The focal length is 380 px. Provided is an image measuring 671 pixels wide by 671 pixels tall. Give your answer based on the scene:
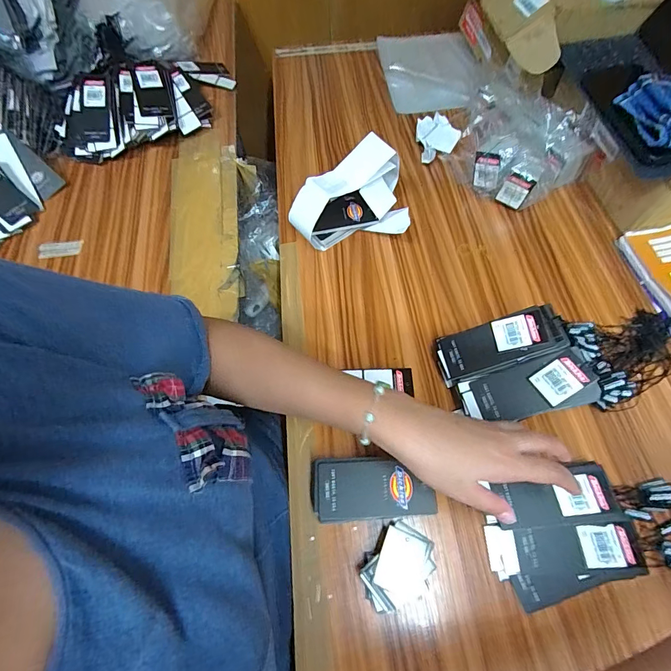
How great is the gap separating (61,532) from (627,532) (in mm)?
440

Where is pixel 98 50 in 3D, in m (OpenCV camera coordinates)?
(-0.425, -0.511, 0.674)

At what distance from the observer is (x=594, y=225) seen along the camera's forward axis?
53.4 centimetres

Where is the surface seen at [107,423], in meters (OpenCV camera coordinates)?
(-0.119, 0.046, 0.196)

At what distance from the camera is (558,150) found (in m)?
0.54

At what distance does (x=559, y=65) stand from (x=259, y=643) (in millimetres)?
754

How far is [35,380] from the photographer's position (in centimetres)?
17.2

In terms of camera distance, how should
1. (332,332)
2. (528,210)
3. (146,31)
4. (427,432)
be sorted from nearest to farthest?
(427,432) < (332,332) < (528,210) < (146,31)

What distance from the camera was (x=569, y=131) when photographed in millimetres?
524

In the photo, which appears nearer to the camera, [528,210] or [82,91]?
[528,210]

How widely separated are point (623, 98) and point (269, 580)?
653 millimetres

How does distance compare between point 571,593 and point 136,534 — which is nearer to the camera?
point 136,534

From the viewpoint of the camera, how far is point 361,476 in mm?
360

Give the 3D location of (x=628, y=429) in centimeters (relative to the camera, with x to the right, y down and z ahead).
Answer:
(31.5, 10.1, 40.4)

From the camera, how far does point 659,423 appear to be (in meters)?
0.41

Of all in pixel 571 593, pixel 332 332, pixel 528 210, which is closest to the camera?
pixel 571 593

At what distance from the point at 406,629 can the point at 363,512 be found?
4.32 inches

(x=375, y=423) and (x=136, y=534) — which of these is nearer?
(x=136, y=534)

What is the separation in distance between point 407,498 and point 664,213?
1.631 ft

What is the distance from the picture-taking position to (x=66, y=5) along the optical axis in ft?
2.13

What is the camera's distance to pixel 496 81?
615 mm

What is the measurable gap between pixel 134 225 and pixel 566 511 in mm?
663

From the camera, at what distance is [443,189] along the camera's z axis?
586 mm
